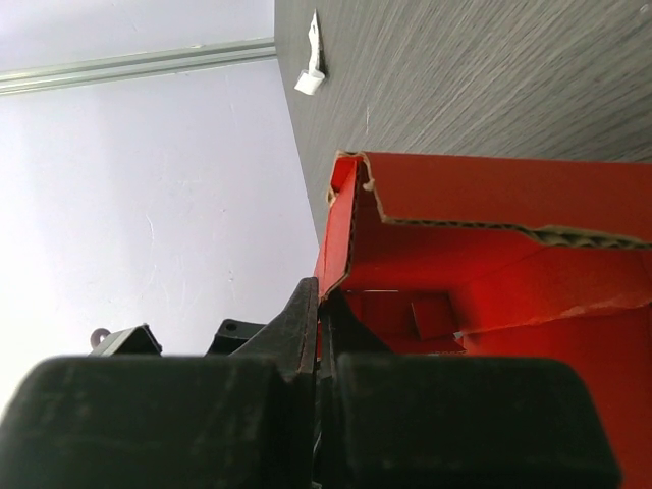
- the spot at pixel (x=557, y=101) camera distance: 0.118 metres
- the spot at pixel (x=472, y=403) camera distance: 0.032 metres
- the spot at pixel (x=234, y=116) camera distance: 0.763 metres
